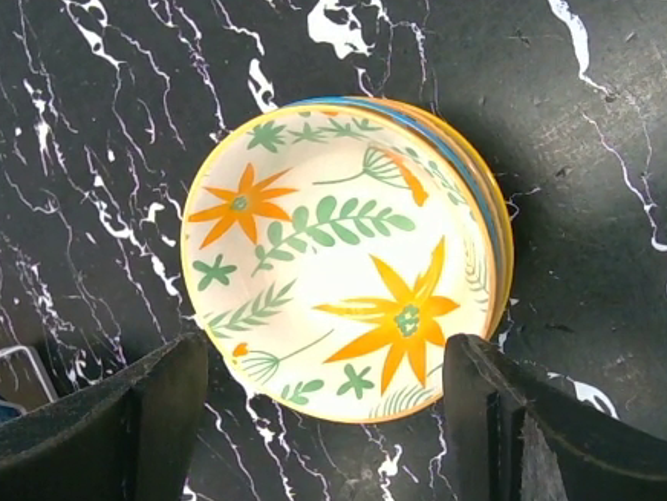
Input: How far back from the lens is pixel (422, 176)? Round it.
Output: Its depth is about 0.23 m.
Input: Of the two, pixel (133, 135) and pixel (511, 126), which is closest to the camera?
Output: Pixel (511, 126) is closer to the camera.
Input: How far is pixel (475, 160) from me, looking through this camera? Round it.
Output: Estimated at 0.21 m.
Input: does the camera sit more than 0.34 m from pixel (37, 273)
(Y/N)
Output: Y.
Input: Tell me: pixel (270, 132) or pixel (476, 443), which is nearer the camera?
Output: Pixel (476, 443) is closer to the camera.
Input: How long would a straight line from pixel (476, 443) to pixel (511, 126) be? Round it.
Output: Roughly 0.18 m in a straight line.
